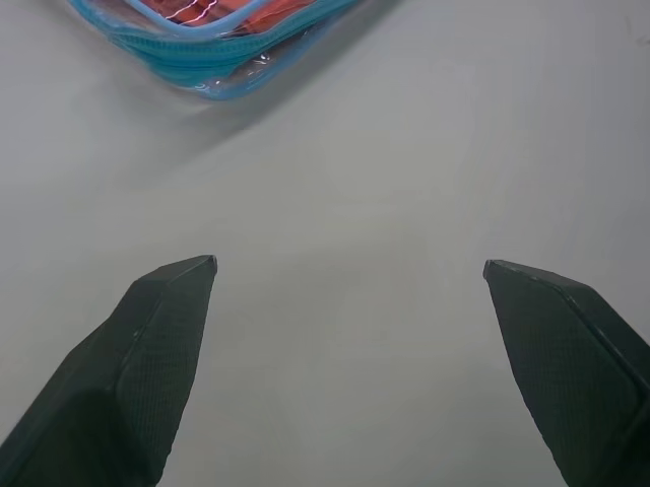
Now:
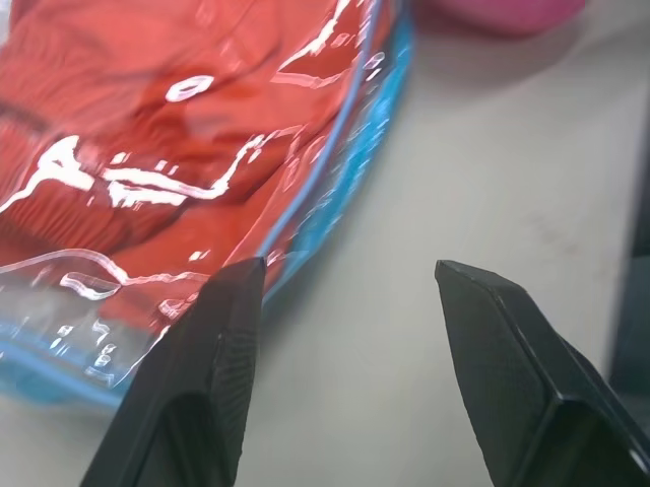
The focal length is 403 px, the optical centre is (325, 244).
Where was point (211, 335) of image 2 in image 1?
on the gripper
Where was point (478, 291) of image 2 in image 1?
on the gripper
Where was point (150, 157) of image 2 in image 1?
out of view
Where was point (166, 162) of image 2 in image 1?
out of view
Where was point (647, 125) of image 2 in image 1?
out of view
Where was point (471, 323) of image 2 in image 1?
on the gripper
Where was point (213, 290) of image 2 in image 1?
on the gripper
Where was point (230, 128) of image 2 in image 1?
out of view
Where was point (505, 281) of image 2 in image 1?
on the gripper
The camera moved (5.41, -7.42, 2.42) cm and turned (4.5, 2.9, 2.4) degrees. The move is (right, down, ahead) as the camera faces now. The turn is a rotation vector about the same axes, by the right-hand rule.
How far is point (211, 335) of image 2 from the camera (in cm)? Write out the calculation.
In image 1: it moves with the camera, so can't triangulate
Depth by eye: about 6.4 cm
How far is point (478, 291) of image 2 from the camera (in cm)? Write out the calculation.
In image 1: it moves with the camera, so can't triangulate
Depth by eye: about 7.8 cm
